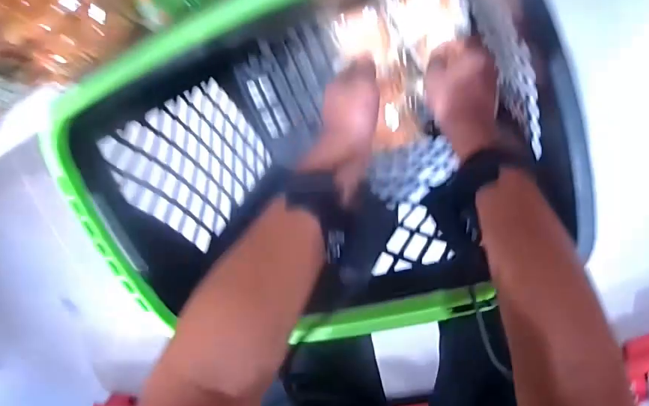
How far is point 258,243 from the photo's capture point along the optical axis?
0.317m

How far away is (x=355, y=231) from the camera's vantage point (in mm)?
360

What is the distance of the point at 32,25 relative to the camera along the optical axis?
0.417 meters

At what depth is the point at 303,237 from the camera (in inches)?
12.83

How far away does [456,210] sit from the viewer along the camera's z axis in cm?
35.8

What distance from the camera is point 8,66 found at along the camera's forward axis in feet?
1.567

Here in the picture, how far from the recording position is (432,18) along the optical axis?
2.344ft

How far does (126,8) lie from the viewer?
38.0 cm
